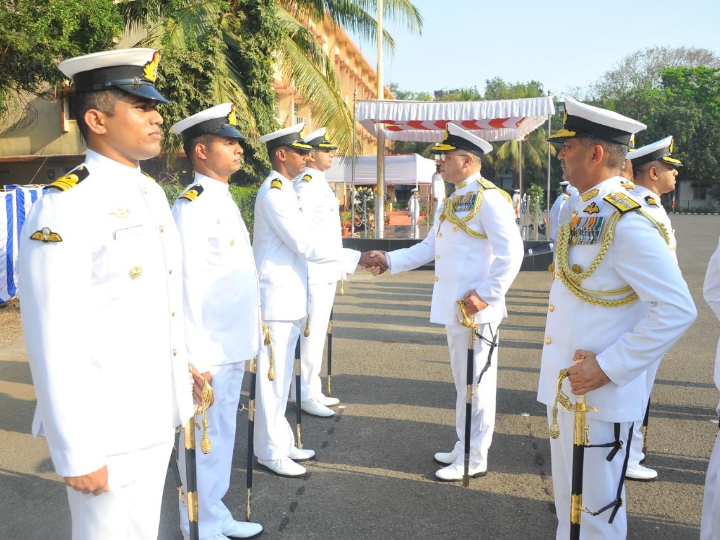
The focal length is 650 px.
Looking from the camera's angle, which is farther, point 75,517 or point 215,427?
point 215,427

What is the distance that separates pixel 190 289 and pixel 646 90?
5693 cm

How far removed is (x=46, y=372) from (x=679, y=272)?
7.36ft

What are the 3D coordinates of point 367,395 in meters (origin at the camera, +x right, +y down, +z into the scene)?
(0.07, 1.14, 5.91)

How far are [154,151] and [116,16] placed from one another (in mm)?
10008

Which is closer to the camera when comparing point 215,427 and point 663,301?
point 663,301

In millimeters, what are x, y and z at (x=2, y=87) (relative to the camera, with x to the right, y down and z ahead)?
(-6885, -3525, 12349)

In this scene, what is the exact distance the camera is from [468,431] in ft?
13.4

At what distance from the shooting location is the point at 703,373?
21.5 ft

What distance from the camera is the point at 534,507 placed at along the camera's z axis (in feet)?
12.6

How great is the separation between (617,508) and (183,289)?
88.0 inches

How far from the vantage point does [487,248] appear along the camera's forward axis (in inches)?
171

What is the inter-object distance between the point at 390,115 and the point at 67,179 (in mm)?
12512

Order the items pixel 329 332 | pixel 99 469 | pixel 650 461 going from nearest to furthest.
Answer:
pixel 99 469 → pixel 650 461 → pixel 329 332

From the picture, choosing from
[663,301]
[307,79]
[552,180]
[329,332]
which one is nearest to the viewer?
[663,301]

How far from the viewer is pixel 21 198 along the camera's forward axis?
10073mm

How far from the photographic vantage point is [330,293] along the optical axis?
5921 millimetres

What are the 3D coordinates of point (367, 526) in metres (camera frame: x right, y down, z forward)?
(0.04, 1.42, 3.59)

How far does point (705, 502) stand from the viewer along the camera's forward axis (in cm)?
305

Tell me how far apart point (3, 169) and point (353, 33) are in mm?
16291

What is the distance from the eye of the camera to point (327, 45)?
111 ft

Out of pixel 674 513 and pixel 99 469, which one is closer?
pixel 99 469

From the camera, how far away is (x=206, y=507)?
3.38 m
